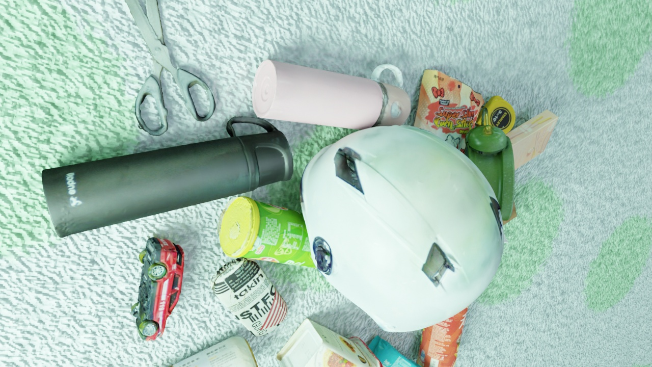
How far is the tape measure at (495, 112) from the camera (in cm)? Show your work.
Opposite edges: (479, 109), (515, 118)
Physical span across the view ≈ 5.8 cm
Span in the image = √((515 - 479)² + (118 - 109)²) = 37 px
Focal length ≈ 470 px
Distance from the camera = focal length · physical span / span in the image = 470 · 5.8 / 37 = 73.7 cm
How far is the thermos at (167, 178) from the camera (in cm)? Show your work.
Opposite edges: (48, 208), (288, 141)
Physical span across the view ≈ 26.7 cm
Span in the image = √((288 - 48)² + (208 - 141)²) = 249 px
Distance from the camera = focal length · physical span / span in the image = 470 · 26.7 / 249 = 50.4 cm
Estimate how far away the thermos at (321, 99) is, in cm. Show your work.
Opposite edges: (252, 86), (409, 115)
Physical span across the view ≈ 19.4 cm
Span in the image = √((409 - 252)² + (115 - 86)²) = 160 px
Distance from the camera = focal length · physical span / span in the image = 470 · 19.4 / 160 = 57.0 cm
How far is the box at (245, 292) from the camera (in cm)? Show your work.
Opposite edges: (224, 264), (274, 329)
Physical span across the view ≈ 10.7 cm
Span in the image = √((274 - 224)² + (329 - 264)²) = 82 px
Distance from the camera = focal length · physical span / span in the image = 470 · 10.7 / 82 = 61.3 cm
